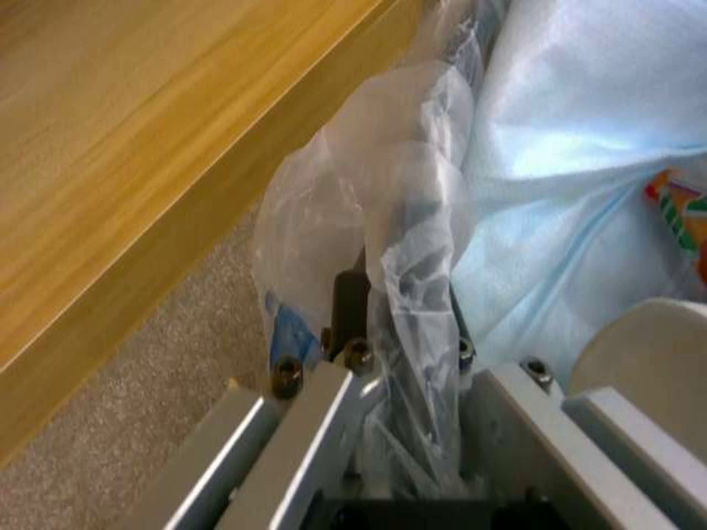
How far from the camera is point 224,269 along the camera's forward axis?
333 millimetres

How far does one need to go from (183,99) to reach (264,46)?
0.256 feet

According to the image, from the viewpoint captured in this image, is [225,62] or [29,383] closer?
[29,383]

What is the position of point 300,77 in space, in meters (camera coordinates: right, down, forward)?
(-0.045, -0.124, 0.310)

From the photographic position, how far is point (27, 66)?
29.4 cm

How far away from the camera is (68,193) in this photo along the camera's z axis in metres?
0.27

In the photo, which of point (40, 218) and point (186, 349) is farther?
point (186, 349)

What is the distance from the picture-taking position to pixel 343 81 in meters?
0.34

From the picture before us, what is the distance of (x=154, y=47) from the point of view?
1.011 feet

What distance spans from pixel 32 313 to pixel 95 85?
0.481 ft

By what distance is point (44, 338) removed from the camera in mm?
249

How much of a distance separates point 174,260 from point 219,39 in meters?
0.15

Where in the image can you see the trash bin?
[648,361]

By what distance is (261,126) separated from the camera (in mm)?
302

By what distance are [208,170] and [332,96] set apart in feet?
0.41

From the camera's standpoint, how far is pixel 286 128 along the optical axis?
31.9cm

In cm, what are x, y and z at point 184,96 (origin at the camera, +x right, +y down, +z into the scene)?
(-14.1, -10.8, 29.9)
